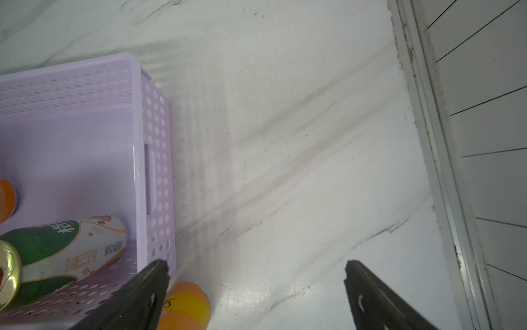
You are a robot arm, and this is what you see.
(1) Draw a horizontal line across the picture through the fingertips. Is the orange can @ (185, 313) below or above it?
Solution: Below
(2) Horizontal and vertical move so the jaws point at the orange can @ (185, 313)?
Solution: 76 millimeters left and 132 millimeters down
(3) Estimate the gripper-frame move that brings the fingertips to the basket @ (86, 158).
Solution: 258 millimeters left, 29 millimeters down and 188 millimeters forward
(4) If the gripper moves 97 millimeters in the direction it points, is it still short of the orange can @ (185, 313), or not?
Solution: No
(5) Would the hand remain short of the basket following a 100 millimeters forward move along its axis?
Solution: Yes
